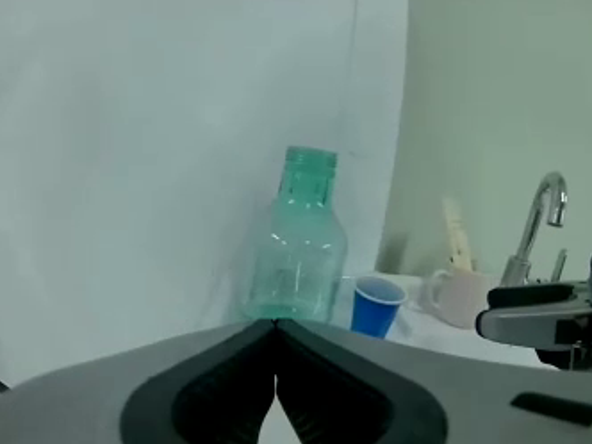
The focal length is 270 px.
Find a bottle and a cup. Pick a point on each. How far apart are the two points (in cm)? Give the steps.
Bottle: pixel (298, 239), depth ≈ 30.6 cm
Cup: pixel (377, 307), depth ≈ 31.9 cm
Offset across the image ≈ 14.2 cm
Depth offset = 31.9 - 30.6 = 1.3 cm
Total distance = √(offset across the image² + depth offset²) = √(14.2² + 1.3²) = 14.3 cm
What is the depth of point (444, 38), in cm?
53.3
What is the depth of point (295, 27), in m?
0.42
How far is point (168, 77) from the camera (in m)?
0.45
